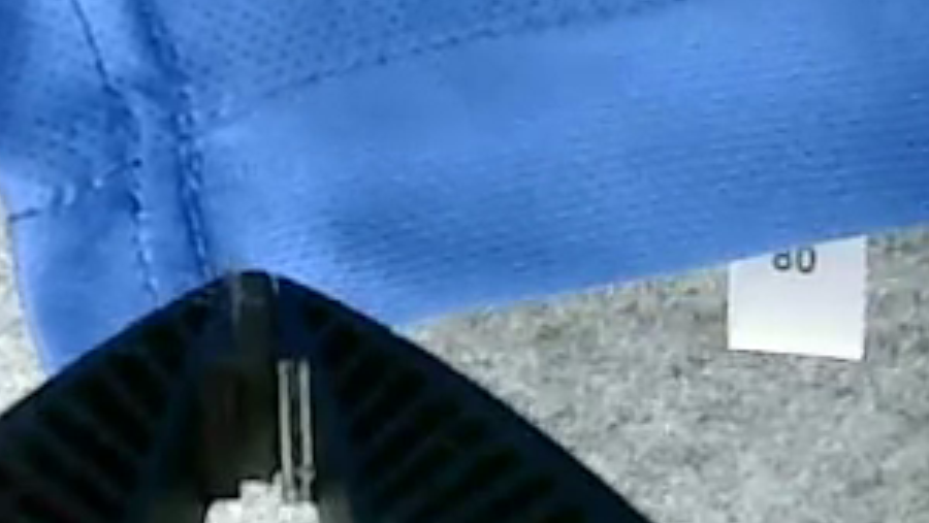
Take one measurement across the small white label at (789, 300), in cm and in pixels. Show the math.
True span: about 1.6 cm
Edges: (726, 300), (868, 300)
Span in the image = 868 - 726 = 142 px
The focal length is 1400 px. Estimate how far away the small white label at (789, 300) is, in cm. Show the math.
Depth = focal length * true span / span in the image = 1400 * 1.6 / 142 = 15.8 cm
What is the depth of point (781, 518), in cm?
17.5
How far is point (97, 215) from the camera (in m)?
0.142
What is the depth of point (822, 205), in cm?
14.4
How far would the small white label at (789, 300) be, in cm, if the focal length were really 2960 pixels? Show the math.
Depth = focal length * true span / span in the image = 2960 * 1.6 / 142 = 33.4 cm
